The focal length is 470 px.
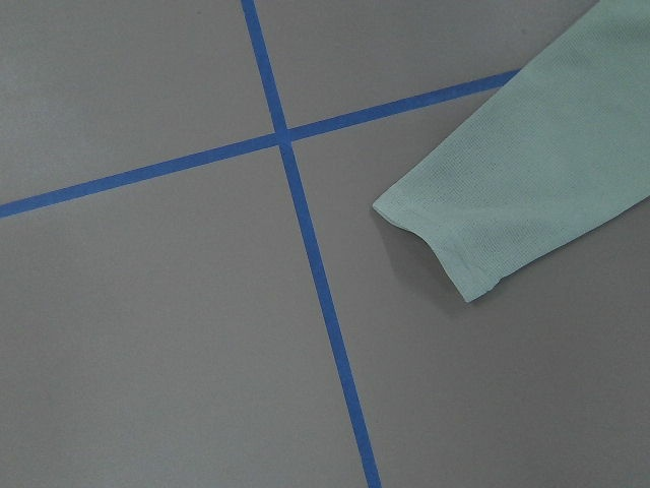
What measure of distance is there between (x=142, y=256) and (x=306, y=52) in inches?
8.02

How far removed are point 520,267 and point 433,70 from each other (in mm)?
168

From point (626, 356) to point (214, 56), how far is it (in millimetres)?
394

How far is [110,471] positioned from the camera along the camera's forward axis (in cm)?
35.9

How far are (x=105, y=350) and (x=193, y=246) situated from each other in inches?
4.10

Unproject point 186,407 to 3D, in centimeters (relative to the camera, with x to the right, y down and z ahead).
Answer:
(-10.6, 12.2, 36.1)

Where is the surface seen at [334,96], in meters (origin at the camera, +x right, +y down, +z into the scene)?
(0.007, -0.118, 0.369)

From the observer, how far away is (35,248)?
364 millimetres

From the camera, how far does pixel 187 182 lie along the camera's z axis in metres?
0.37

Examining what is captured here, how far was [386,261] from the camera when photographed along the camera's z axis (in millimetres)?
365

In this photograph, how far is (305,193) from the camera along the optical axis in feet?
1.20

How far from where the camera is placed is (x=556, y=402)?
361 millimetres

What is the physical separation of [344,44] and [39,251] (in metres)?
0.29

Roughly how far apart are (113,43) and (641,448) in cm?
51.6

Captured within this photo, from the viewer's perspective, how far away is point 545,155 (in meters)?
0.37

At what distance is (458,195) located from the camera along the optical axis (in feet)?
1.20

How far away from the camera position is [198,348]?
362 mm

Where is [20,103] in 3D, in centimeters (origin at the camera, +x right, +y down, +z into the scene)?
(-23.9, -11.3, 36.9)
